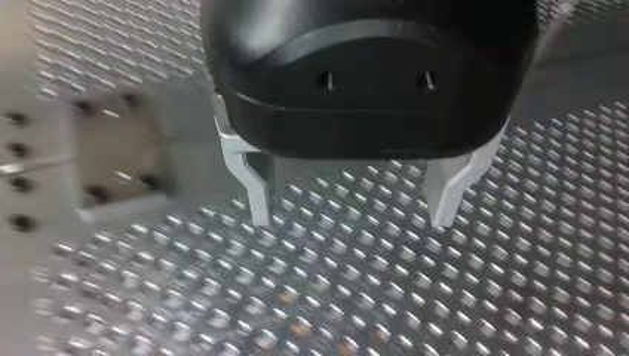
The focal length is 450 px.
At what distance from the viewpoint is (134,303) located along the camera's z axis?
0.801 ft

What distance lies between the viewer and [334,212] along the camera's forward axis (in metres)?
0.298

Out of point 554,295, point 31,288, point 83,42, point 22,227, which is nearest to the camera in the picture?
point 31,288

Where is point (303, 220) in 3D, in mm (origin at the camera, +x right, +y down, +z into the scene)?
(-11, 18, 291)

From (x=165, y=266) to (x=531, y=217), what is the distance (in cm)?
24.6

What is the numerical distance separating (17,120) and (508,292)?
342mm

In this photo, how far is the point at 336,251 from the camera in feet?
0.920

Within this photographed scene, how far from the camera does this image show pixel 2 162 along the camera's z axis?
0.287m

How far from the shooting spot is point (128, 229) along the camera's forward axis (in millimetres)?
271

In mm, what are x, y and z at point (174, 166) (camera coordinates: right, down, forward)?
(-98, -17, 303)

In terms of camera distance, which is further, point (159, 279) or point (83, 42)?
point (83, 42)

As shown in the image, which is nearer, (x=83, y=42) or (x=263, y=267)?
(x=263, y=267)

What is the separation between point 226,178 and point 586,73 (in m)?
0.364

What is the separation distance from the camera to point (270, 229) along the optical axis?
284 millimetres

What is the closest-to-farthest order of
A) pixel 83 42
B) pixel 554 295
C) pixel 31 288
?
1. pixel 31 288
2. pixel 554 295
3. pixel 83 42

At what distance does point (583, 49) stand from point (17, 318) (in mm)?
527

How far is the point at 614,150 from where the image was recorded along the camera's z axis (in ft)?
1.226

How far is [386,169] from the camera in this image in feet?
1.073

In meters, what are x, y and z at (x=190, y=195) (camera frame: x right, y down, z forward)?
(-0.083, 0.002, 0.291)

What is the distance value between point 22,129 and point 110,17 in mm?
142

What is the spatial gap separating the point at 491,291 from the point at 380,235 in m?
0.076

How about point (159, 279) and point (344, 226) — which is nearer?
point (159, 279)

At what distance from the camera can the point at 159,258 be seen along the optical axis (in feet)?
0.859
